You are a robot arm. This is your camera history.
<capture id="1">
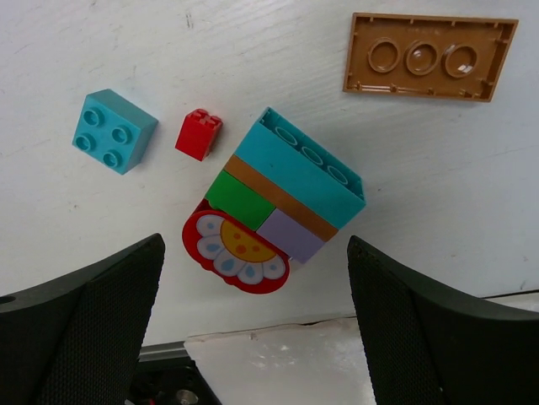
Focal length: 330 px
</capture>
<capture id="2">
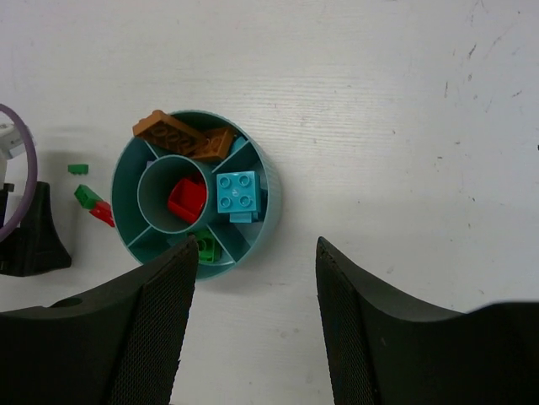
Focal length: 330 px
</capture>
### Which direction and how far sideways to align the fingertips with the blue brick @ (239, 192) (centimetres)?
left 1.8 cm

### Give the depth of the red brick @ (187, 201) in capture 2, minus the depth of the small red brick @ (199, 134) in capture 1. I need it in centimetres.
13.1 cm

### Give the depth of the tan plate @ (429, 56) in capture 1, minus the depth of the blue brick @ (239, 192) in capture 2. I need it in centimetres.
-11.8 cm

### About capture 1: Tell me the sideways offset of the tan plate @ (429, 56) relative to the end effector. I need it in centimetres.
right 7.6 cm

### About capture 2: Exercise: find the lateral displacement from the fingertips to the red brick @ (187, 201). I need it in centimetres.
left 6.9 cm

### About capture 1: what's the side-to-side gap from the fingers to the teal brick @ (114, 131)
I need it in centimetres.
left 7.3 cm

